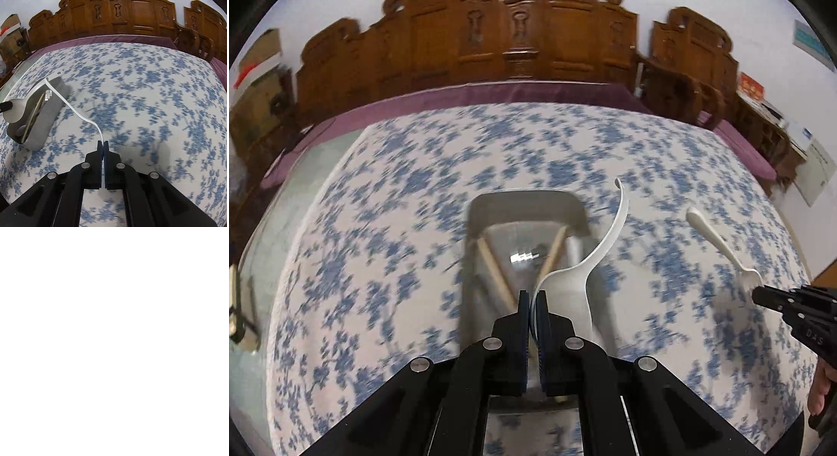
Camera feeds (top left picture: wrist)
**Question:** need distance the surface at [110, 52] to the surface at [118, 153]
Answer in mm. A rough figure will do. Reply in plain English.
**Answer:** In the real scene, the surface at [110, 52] and the surface at [118, 153] are separated by 414 mm, point to point.

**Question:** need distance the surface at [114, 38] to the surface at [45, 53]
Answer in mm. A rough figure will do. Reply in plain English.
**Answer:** In the real scene, the surface at [114, 38] and the surface at [45, 53] are separated by 832 mm, point to point.

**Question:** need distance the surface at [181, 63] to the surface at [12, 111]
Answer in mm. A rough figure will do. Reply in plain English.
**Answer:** In the real scene, the surface at [181, 63] and the surface at [12, 111] are separated by 573 mm, point to point.

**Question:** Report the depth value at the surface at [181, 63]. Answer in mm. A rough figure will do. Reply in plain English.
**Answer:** The photo places the surface at [181, 63] at a depth of 344 mm.

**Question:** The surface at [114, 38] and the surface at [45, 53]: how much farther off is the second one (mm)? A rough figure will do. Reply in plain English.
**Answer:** Along the optical axis, the surface at [45, 53] is offset behind the surface at [114, 38] by 129 mm.

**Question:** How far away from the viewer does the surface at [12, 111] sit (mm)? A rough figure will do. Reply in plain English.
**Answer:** The surface at [12, 111] appears at a camera distance of 159 mm.

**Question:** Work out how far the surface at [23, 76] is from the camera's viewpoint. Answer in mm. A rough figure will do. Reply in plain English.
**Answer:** Along the camera's viewing axis, the surface at [23, 76] is 456 mm out.

